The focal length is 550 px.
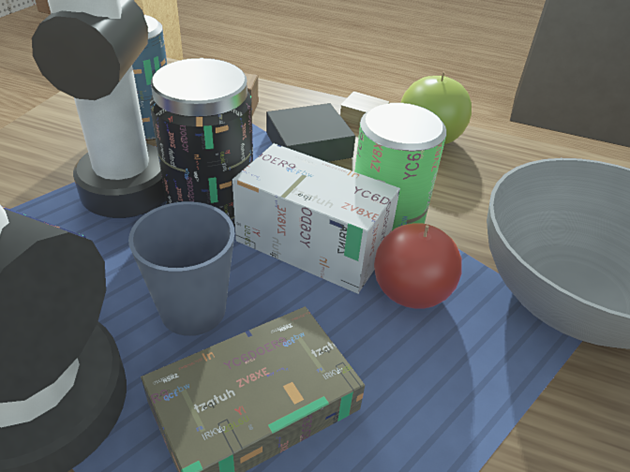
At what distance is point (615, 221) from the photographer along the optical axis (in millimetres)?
511

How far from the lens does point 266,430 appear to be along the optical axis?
34.1 centimetres

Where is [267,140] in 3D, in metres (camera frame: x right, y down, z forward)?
(-0.055, -0.112, 0.644)

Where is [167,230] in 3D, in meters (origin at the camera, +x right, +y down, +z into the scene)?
(-0.114, -0.004, 0.425)

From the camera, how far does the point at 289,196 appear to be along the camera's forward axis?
1.478 ft

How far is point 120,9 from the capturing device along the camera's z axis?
44.0cm

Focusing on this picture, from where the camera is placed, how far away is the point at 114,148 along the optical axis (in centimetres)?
49.4

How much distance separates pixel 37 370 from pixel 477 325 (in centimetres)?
32.4

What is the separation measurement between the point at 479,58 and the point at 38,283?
2679mm

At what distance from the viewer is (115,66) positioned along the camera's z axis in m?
0.427

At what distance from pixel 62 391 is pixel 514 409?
30.7 centimetres

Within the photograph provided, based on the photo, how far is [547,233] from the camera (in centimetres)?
52.0

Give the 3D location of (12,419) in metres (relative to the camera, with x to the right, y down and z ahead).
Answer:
(-0.180, 0.109, 0.328)

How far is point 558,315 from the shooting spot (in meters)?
0.395

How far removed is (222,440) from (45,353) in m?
0.114

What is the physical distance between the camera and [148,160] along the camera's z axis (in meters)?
0.541
